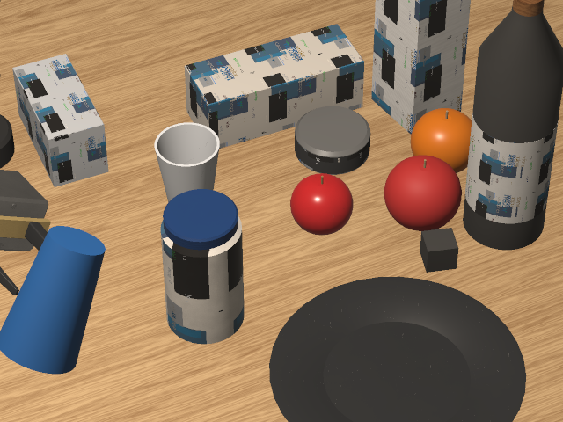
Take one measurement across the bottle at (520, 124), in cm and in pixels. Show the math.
Actual size ≈ 8.7 cm
Opposite edges: (471, 120), (556, 128)
Size in pixels = √((556 - 471)² + (128 - 120)²) = 85 px
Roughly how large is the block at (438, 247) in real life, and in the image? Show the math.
Actual size ≈ 4.4 cm
Opposite edges: (436, 229), (441, 270)
Size in pixels = √((441 - 436)² + (270 - 229)²) = 41 px
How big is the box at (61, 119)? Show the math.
Actual size ≈ 14.9 cm
Opposite edges: (33, 62), (89, 177)
Size in pixels = √((89 - 33)² + (177 - 62)²) = 128 px
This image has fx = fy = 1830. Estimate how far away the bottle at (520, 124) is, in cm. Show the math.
Depth = focal length · actual size / size in pixels = 1830 · 8.7 / 85 = 187.3 cm
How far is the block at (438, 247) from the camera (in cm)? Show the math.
Depth = focal length · actual size / size in pixels = 1830 · 4.4 / 41 = 196.4 cm
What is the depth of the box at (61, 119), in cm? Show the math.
Depth = focal length · actual size / size in pixels = 1830 · 14.9 / 128 = 213.0 cm
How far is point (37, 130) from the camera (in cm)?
203.4
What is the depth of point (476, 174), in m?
1.916
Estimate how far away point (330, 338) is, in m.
1.867
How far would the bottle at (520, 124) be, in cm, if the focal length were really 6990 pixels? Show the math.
Depth = focal length · actual size / size in pixels = 6990 · 8.7 / 85 = 715.4 cm
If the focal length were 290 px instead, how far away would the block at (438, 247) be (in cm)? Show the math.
Depth = focal length · actual size / size in pixels = 290 · 4.4 / 41 = 31.1 cm
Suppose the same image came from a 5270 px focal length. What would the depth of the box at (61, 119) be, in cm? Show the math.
Depth = focal length · actual size / size in pixels = 5270 · 14.9 / 128 = 613.5 cm
